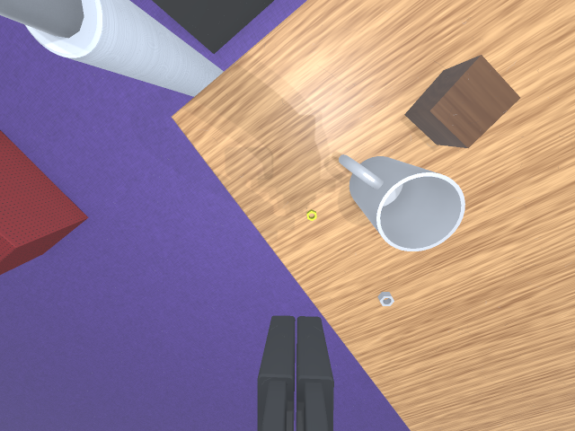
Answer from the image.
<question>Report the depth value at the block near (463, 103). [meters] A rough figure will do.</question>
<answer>approx. 0.20 m</answer>
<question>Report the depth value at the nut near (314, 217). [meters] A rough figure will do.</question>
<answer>approx. 0.30 m</answer>
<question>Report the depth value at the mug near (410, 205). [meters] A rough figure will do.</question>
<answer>approx. 0.26 m</answer>
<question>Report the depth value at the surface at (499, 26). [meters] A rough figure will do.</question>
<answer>approx. 0.23 m</answer>
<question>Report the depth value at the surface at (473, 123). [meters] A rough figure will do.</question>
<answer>approx. 0.21 m</answer>
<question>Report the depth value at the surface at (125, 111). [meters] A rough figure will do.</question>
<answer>approx. 0.97 m</answer>
